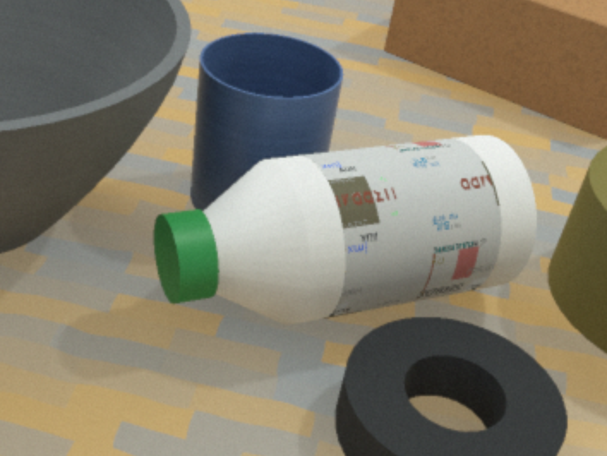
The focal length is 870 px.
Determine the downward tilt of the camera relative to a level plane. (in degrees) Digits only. 35
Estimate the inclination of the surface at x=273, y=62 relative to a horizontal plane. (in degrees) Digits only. 90
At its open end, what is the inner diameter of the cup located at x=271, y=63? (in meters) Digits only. 0.053
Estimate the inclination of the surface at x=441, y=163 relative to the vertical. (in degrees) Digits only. 81
